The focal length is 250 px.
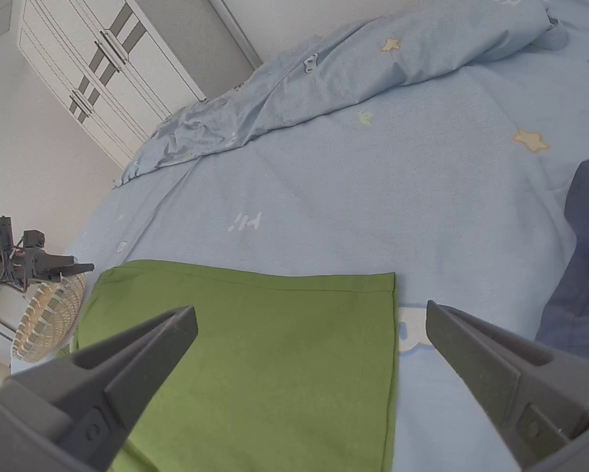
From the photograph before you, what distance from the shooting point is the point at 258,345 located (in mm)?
201

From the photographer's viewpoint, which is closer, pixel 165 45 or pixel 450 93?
pixel 450 93

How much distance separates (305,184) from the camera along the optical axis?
1.004ft

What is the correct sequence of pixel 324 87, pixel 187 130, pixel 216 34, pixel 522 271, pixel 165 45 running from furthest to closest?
pixel 216 34, pixel 165 45, pixel 187 130, pixel 324 87, pixel 522 271

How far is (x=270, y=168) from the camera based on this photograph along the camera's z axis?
374 mm

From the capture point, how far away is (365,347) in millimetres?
163

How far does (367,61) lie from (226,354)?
0.439 meters

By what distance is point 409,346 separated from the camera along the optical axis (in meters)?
0.152

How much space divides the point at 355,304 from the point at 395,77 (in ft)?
1.107

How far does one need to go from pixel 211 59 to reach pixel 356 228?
1369mm

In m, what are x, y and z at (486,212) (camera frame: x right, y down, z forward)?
(0.151, -0.012, 0.165)

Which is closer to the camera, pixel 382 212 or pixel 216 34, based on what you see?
pixel 382 212

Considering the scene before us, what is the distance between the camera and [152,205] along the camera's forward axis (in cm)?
56.9

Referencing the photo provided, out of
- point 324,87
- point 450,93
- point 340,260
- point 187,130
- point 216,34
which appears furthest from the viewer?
point 216,34

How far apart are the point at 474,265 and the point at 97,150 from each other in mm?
2853

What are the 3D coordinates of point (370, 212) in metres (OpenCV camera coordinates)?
(0.072, -0.021, 0.229)

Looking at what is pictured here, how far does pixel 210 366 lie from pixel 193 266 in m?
0.145

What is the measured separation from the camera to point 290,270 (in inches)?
9.52

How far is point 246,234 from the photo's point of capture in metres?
0.309

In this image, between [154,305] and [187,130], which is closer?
[154,305]

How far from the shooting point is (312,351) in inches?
7.07

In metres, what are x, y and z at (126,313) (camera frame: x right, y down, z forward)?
(-0.245, 0.122, 0.327)

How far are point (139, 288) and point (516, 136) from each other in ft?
1.685
